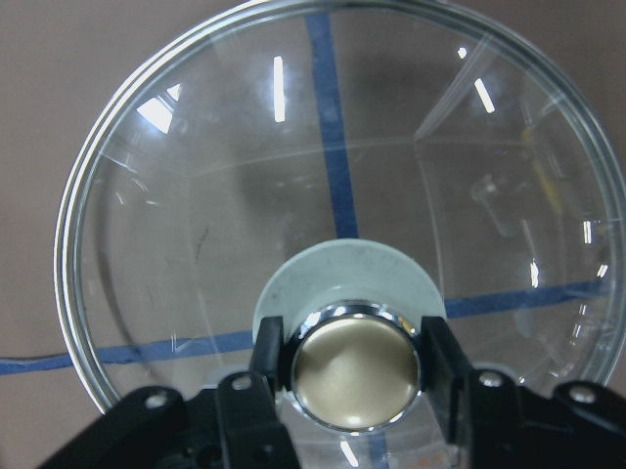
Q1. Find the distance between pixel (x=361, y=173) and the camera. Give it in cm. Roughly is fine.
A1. 21 cm

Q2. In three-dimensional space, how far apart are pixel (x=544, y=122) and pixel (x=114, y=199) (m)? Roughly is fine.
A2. 0.19 m

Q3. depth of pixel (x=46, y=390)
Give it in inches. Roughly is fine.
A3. 9 in

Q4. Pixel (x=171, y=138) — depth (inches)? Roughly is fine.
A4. 8 in

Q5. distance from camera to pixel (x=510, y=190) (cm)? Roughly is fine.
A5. 21 cm

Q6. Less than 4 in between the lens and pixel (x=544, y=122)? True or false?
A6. false

